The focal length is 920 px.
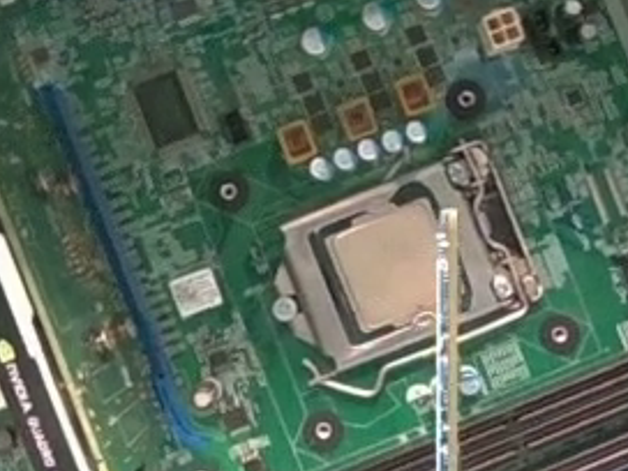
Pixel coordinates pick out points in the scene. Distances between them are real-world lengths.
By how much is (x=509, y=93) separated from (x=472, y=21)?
0.94 inches

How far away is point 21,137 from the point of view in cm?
22.9

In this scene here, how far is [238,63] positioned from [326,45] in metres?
0.03

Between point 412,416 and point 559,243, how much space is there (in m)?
0.07

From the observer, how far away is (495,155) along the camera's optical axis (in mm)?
269

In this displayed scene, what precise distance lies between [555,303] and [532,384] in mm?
25

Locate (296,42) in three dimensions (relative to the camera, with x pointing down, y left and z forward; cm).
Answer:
(-5.7, 0.5, 27.1)

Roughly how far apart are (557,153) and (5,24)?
15.9 cm

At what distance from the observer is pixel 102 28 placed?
0.897ft

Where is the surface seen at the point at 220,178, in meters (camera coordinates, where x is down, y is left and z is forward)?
(-0.017, 0.027, 0.271)

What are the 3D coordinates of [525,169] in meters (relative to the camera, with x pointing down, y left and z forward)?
(-0.020, -0.063, 0.268)

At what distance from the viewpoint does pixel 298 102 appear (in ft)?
0.89

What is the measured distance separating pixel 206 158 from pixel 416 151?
0.06 meters

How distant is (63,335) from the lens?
0.21m

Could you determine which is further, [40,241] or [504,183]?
[504,183]

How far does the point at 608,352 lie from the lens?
268 millimetres

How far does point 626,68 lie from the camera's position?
26.7 centimetres

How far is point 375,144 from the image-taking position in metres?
0.26

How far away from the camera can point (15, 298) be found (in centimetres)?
20.2
